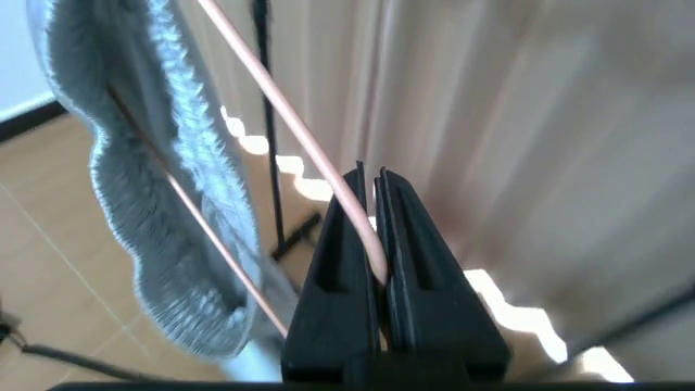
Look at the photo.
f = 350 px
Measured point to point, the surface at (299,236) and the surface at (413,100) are 630 millimeters apart.
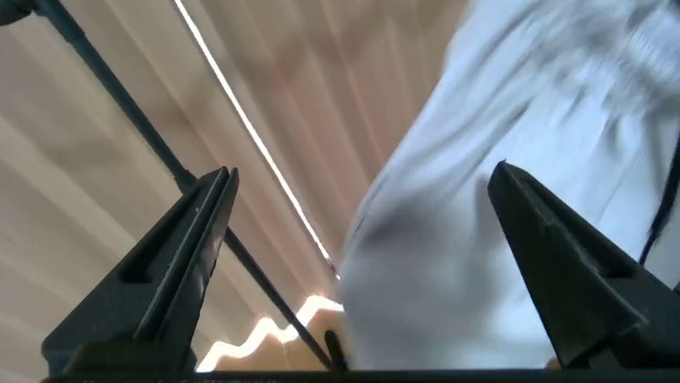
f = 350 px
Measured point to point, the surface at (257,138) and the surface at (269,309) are 589 millimeters apart.
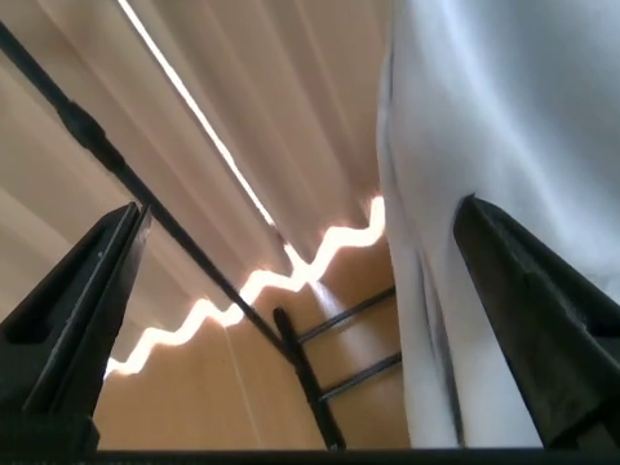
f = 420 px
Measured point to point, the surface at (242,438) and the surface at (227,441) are 35 millimeters apart.
